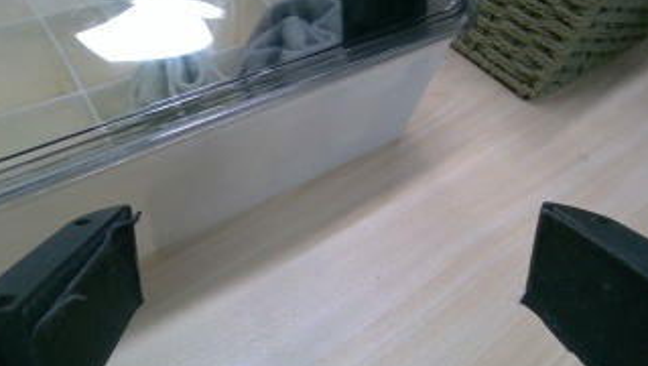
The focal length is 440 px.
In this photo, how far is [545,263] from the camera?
0.090m

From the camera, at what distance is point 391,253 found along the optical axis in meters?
0.217

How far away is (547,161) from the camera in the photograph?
0.929ft

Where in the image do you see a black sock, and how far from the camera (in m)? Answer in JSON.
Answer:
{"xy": [378, 3], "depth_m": 0.227}

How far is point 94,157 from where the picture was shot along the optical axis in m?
0.126

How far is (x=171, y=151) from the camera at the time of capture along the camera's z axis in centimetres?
14.7

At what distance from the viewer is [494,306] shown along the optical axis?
209 mm

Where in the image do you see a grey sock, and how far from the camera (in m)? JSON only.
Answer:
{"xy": [291, 33], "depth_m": 0.196}

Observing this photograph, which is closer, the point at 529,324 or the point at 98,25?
the point at 529,324

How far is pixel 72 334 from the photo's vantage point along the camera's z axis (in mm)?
64

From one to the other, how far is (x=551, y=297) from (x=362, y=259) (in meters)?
0.127

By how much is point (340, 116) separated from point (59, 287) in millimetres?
153

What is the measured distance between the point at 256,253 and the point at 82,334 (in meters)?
0.136

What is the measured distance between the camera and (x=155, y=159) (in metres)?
0.145

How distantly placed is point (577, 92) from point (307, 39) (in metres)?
0.242

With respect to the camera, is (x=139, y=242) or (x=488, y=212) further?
(x=488, y=212)

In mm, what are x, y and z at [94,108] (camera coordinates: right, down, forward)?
(-99, -32, 184)

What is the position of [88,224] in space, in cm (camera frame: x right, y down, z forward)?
(-4.3, 0.8, 7.8)

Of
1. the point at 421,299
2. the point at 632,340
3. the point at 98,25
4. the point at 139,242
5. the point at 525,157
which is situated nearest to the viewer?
the point at 632,340
